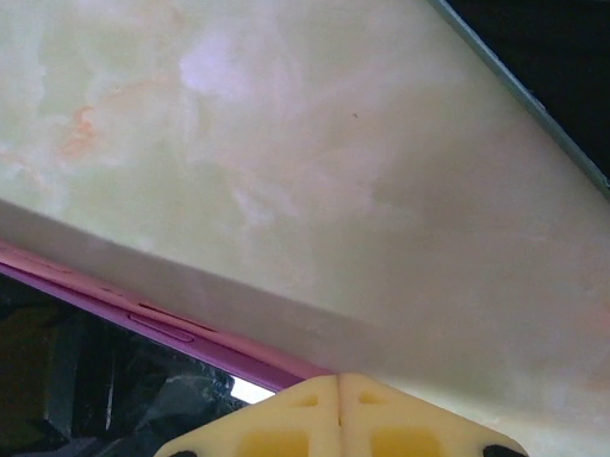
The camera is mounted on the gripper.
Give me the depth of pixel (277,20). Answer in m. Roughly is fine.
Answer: Close to 0.10 metres.
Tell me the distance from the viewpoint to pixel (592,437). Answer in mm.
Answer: Somewhere near 91 millimetres.
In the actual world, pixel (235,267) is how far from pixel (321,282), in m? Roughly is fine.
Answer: ~0.02 metres
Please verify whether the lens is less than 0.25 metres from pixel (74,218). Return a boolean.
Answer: true
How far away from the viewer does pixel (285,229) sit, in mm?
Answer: Approximately 105 millimetres.
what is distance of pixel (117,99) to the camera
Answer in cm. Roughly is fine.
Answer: Looks like 11 centimetres.
